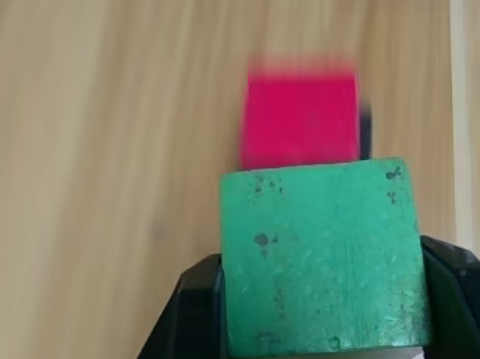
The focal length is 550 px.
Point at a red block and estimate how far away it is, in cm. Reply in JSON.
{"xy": [301, 112], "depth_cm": 18.9}
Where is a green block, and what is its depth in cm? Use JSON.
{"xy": [323, 262], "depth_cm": 11.4}
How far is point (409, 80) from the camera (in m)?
0.23
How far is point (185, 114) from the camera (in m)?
0.24
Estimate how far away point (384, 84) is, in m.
0.23
